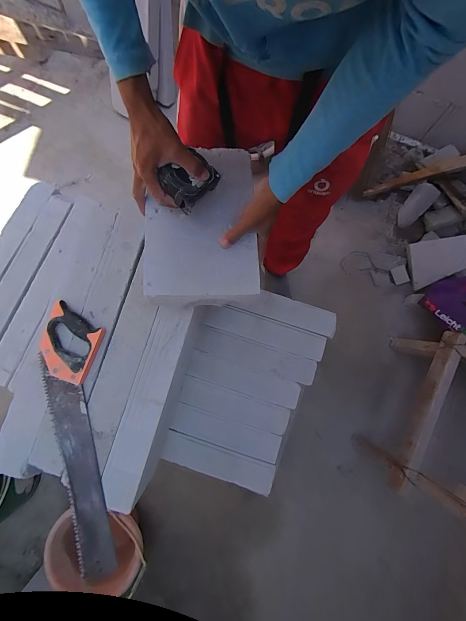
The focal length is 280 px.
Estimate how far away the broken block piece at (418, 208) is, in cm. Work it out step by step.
Edge pixels: (433, 184), (397, 226)
True size ≈ 23.3 cm
Size in pixels = √((433 - 397)² + (226 - 184)²) = 55 px
Distance from the camera = focal length · true size / size in pixels = 280 · 23.3 / 55 = 118.6 cm
